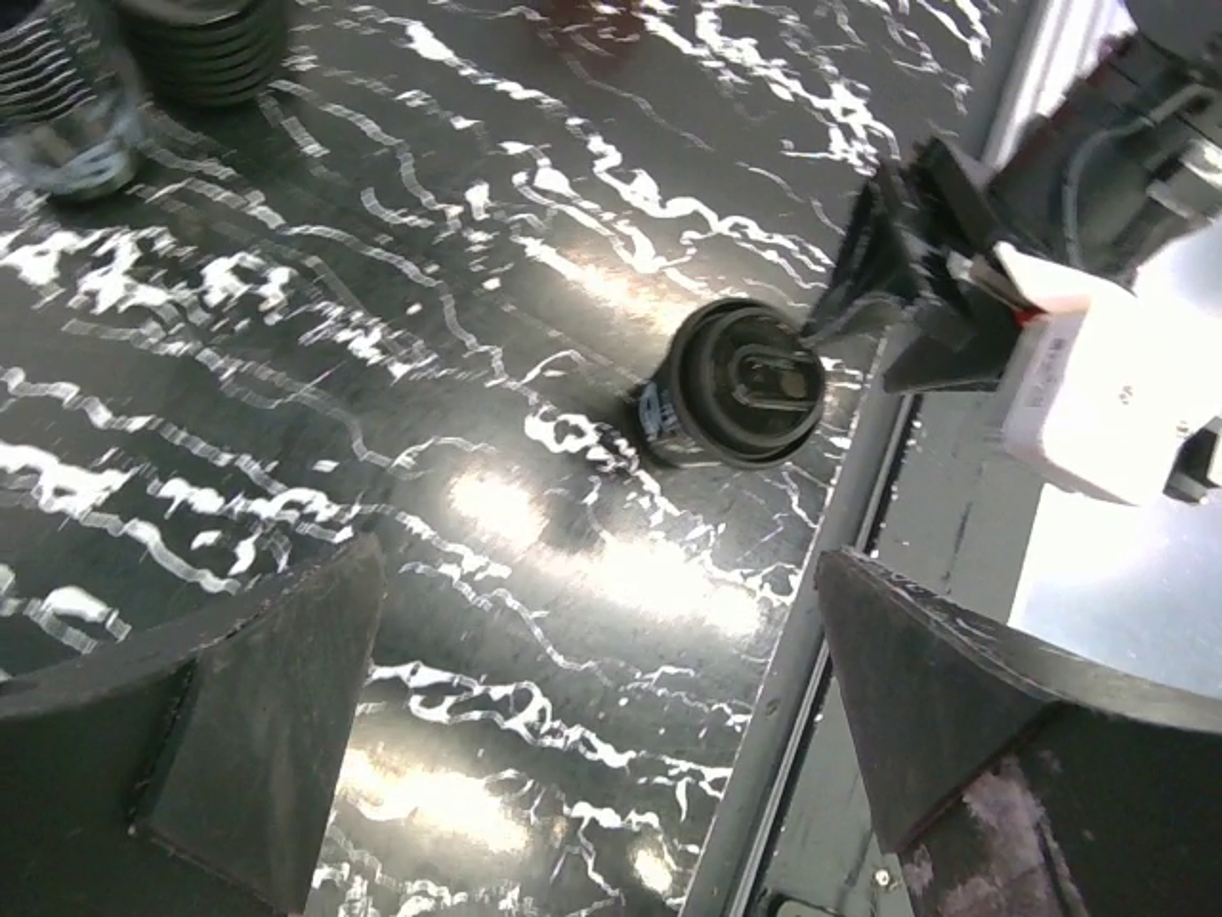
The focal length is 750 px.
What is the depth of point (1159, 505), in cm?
58.5
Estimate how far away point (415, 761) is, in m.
0.397
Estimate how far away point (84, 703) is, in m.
0.066
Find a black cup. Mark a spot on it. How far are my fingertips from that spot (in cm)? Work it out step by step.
Where the fingertips would meet: pixel (604, 562), depth ≈ 14.9 cm
Black cup: pixel (732, 400), depth ≈ 36.3 cm
Ahead = object depth - fingertip depth = 36.3 - 14.9 = 21.4 cm
Right of the fingertips ≈ 6.0 cm
Down from the fingertips ≈ -5.1 cm
Straight-line distance = √(ahead² + right² + down²) = √(21.4² + 6.0² + (-5.1)²) = 22.8 cm
